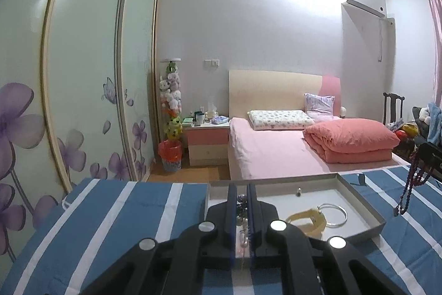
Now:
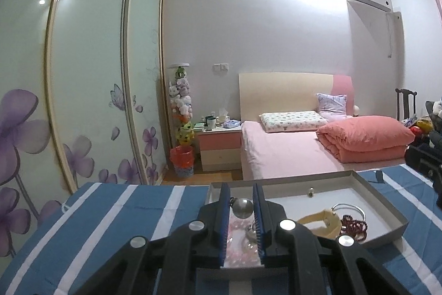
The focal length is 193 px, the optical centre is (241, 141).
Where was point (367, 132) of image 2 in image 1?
[353, 135]
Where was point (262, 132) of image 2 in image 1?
[250, 130]
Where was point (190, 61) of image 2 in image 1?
[182, 56]
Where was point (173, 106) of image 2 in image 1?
[163, 101]
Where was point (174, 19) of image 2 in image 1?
[168, 13]
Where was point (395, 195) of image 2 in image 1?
[375, 197]
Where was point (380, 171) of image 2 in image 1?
[363, 175]
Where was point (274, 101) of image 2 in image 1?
[263, 99]
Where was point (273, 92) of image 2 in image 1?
[262, 91]
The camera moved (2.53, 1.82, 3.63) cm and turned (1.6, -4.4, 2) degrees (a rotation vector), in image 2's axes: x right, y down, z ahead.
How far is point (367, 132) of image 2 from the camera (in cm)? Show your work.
In image 1: (353, 135)
Lens distortion: too large to triangulate
Depth by eye ≈ 110.2 cm
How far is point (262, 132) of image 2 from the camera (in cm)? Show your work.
In image 1: (250, 130)
Lens distortion: small
Corrected for the turn = (250, 130) rotated by (-1.6, 4.4, -2) degrees = (265, 135)
Shift in x = 265 - 262 = 3 px, too small to triangulate
Depth by eye ≈ 184.4 cm
